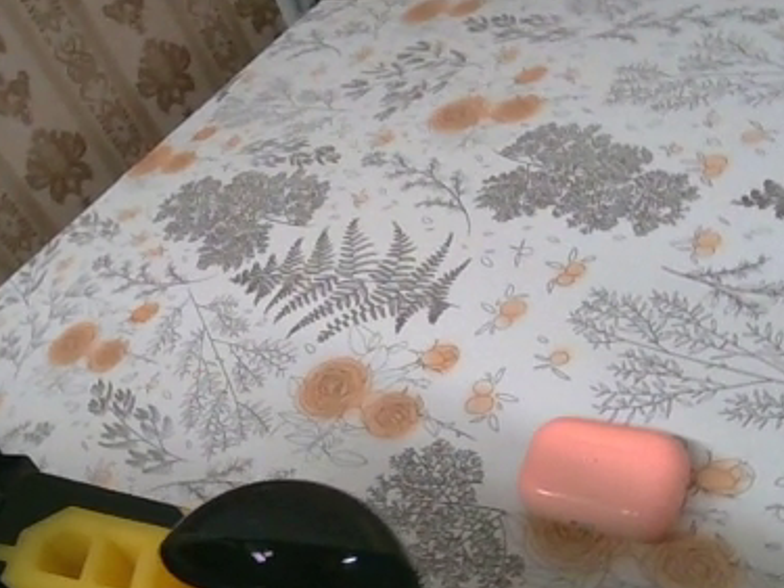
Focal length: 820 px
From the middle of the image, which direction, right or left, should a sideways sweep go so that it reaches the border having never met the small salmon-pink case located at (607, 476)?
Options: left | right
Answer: left
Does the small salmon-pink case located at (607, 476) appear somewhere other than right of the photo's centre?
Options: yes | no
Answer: no
